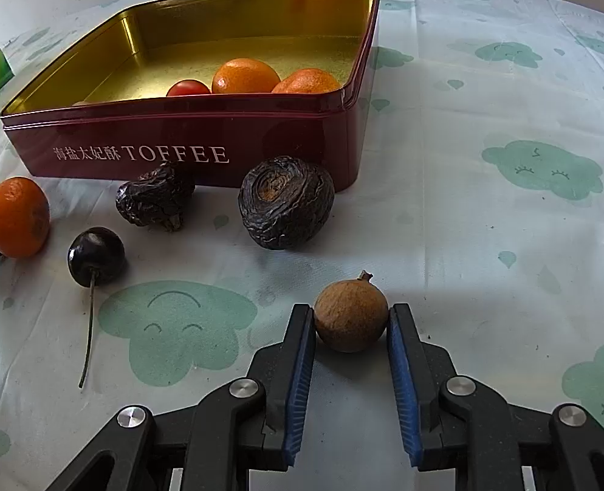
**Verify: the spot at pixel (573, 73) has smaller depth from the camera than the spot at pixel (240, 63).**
no

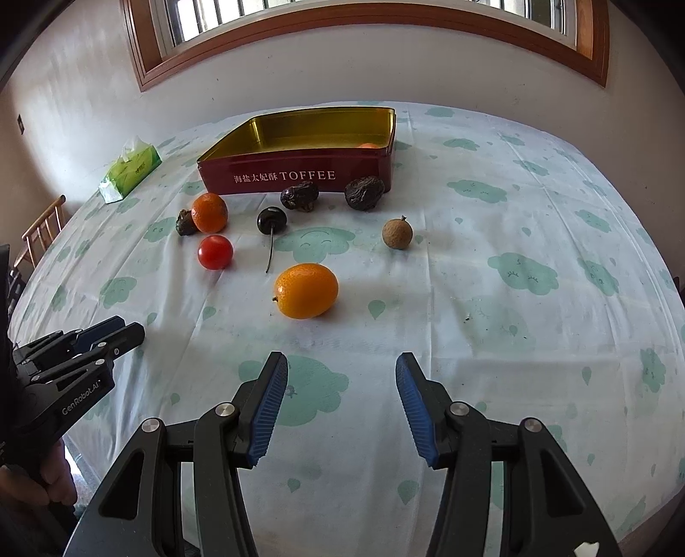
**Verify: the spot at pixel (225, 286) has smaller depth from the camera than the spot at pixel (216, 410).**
no

